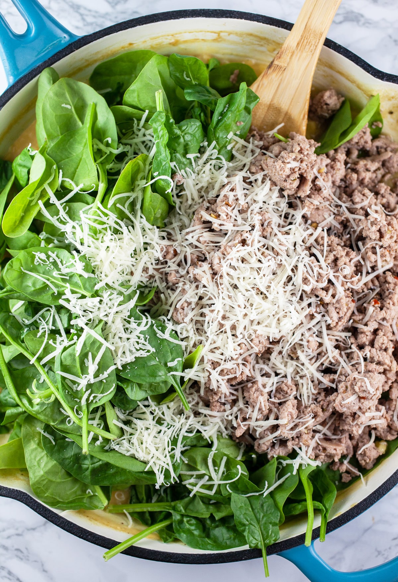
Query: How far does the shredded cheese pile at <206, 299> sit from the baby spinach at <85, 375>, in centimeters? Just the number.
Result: 9
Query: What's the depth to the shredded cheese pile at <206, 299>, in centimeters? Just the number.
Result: 39
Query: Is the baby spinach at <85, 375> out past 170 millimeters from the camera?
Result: Yes
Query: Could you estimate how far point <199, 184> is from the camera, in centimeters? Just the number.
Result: 40
